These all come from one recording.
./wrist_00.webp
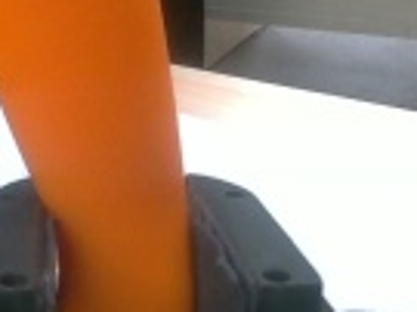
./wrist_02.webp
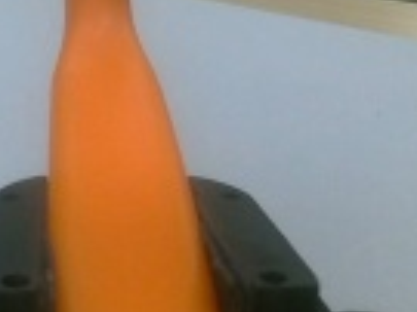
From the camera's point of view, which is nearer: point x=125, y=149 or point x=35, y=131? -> Point x=125, y=149
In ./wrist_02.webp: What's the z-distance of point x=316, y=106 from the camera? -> 31 cm
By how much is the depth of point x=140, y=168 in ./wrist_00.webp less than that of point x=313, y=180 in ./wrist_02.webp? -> 18 cm
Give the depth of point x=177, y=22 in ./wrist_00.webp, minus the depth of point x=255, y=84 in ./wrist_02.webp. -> 101 cm
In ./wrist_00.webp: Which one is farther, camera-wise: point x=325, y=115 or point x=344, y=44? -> Point x=344, y=44
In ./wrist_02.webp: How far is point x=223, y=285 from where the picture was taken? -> 8 cm
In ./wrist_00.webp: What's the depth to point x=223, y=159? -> 44 cm
